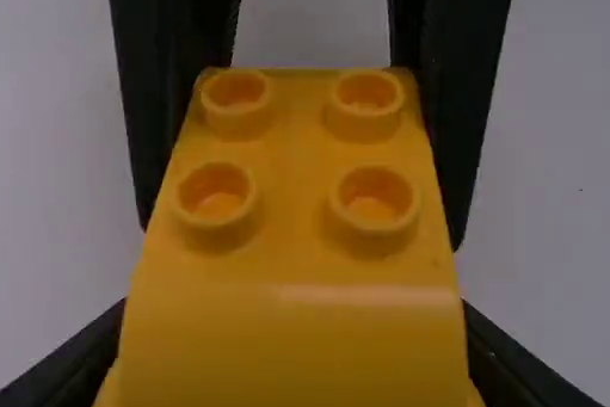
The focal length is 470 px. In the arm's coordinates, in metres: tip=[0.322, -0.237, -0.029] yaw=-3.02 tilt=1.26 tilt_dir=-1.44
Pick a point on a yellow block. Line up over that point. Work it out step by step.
Yellow block: at (294, 260)
Where the gripper would land: (289, 321)
Error right in the picture ≈ 0.002 m
Error up in the picture ≈ -0.016 m, after correcting for the viewing angle (in raw pixels, the point is above the landing spot)
Picture right, in the arm's axes = (cos(yaw), sin(yaw)) = (cos(-3.02), sin(-3.02)) = (-0.993, -0.121)
Picture up, in the arm's axes = (-sin(yaw), cos(yaw)) = (0.121, -0.993)
Move = error right × picture right + error up × picture up = 0.002 × (-0.993, -0.121) + (-0.016) × (0.121, -0.993) = (-0.004, 0.016) m
Goal = tip + move = (0.322, -0.237) + (-0.004, 0.016) = (0.318, -0.221) m
Distance to move = √((-0.004)² + 0.016²) = 0.016 m
Lined up before moving (within 0.02 m)? 0.016 < 0.02, so yes
